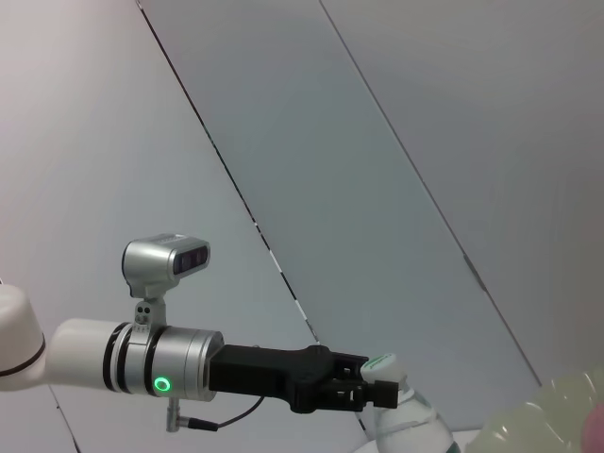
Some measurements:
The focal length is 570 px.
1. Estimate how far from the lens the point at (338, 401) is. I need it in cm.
43.1 centimeters
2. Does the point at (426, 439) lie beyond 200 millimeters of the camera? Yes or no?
yes
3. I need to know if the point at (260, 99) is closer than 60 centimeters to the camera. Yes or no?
no
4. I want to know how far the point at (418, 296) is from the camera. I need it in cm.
74.8 centimeters
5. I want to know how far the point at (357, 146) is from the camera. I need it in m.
0.735 meters
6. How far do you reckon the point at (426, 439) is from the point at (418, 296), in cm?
32.4 centimeters
